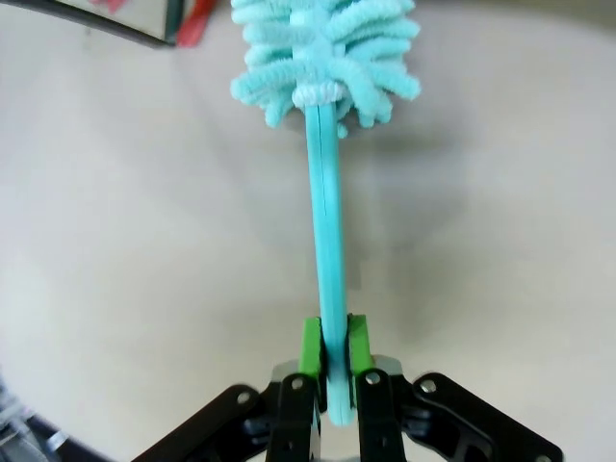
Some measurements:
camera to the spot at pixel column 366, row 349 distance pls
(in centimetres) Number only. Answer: 12.3
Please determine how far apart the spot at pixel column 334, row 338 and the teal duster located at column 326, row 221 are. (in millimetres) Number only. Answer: 46
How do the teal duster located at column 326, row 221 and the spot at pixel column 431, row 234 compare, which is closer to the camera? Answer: teal duster located at column 326, row 221
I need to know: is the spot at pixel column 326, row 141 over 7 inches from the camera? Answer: No
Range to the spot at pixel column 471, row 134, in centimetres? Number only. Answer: 15.1
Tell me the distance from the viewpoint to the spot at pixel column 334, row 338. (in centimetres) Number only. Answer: 13.5
